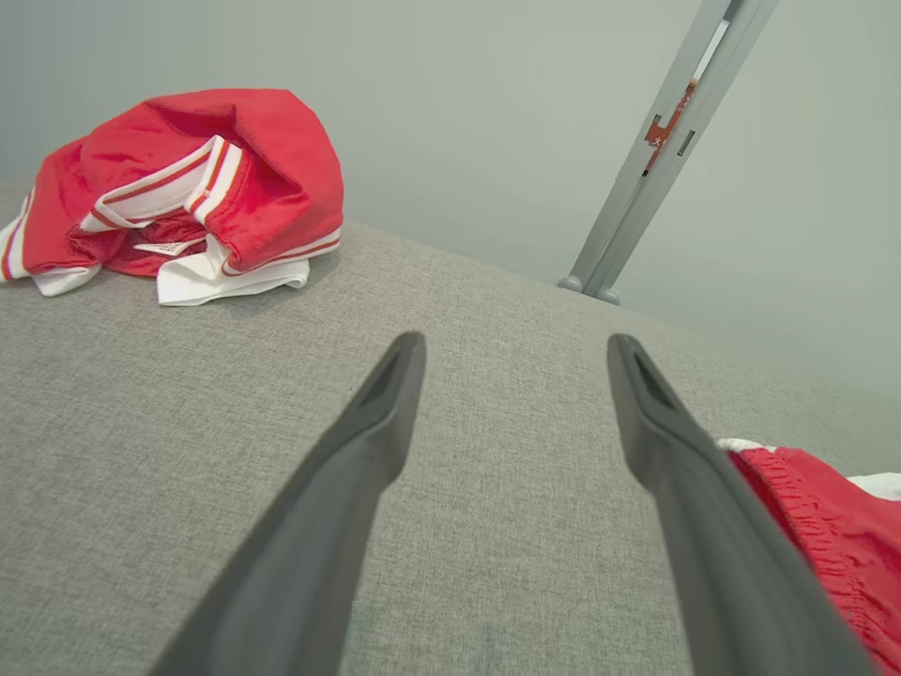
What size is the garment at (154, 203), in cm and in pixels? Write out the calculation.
True size ≈ 18.1 cm
Opposite edges: (12, 221), (341, 180)
Apparent size = sqrt((341 - 12)^2 + (221 - 180)^2) = 332 px
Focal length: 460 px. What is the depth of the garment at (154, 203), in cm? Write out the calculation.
Depth = focal length * true size / apparent size = 460 * 18.1 / 332 = 25.1 cm
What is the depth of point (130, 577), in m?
0.15
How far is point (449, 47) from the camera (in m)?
0.56
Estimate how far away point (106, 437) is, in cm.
18.0
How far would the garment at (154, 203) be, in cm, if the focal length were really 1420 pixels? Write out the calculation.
Depth = focal length * true size / apparent size = 1420 * 18.1 / 332 = 77.4 cm
